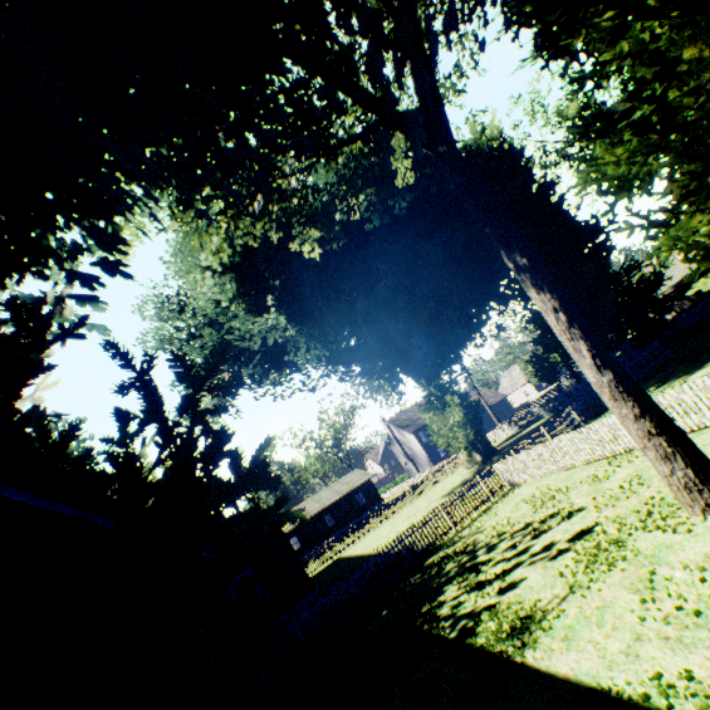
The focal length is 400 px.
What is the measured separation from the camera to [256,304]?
28702 mm

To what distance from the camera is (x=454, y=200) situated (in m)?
27.9

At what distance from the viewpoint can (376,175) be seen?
21206 millimetres

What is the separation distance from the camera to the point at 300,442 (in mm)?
72055

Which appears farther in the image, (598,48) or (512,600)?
(598,48)

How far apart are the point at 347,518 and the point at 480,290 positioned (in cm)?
3516

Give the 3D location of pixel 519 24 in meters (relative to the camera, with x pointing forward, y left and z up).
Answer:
(13.62, -5.50, 10.99)

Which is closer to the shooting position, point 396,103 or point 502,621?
point 396,103

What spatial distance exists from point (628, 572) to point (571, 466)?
900 cm

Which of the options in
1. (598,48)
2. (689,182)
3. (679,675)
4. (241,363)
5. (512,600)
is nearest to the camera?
(679,675)

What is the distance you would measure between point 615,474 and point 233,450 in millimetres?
12330

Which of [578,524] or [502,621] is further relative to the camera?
[578,524]

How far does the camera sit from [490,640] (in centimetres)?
743

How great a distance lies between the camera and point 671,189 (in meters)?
10.9

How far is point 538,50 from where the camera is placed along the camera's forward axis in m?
13.1

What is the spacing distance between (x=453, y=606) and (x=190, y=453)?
1039 cm

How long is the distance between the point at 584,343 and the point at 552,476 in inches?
397

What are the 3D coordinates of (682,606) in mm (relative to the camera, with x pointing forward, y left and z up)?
(5281, -4543, -3482)

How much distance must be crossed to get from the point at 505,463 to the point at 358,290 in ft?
62.4

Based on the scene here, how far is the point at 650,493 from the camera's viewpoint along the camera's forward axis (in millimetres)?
9112

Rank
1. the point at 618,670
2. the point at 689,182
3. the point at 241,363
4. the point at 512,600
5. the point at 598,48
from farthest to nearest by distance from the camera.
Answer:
the point at 241,363, the point at 598,48, the point at 689,182, the point at 512,600, the point at 618,670

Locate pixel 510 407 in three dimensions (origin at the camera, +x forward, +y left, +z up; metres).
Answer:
(71.76, -28.36, -9.64)

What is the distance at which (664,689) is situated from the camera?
424 centimetres
